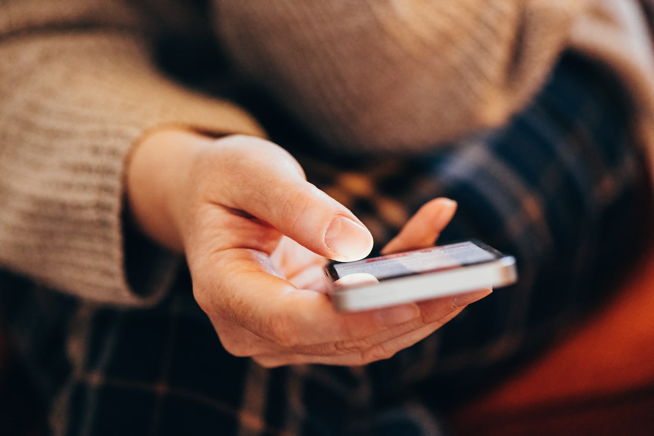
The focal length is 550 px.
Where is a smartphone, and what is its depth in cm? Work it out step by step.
Location: (418, 275)
Endpoints: (329, 288), (514, 261)
Size in pixels = sqrt((514 - 329)^2 + (288 - 261)^2) = 187 px
True size: about 6.2 cm
Depth = focal length * true size / size in pixels = 550 * 6.2 / 187 = 18.2 cm
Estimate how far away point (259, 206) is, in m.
0.230
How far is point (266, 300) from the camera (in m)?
0.203
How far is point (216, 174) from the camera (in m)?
0.246
